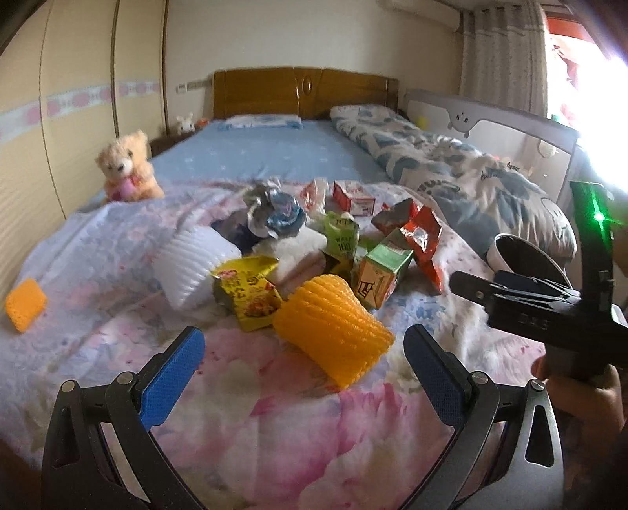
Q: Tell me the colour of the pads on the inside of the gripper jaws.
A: Blue
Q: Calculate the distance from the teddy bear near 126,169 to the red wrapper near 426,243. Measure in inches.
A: ~23.0 inches.
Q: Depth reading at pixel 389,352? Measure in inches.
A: ~7.3 inches.
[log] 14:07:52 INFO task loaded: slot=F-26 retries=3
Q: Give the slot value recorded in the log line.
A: F-26
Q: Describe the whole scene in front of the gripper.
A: A bedroom with a wooden-headboard bed is seen past two black gripper jaws. Crumpled wrappers, small cartons and foam netting are piled on a floral cover, with a teddy bear off to the left. A hand holds a black device on the right, near a bright window with a curtain.
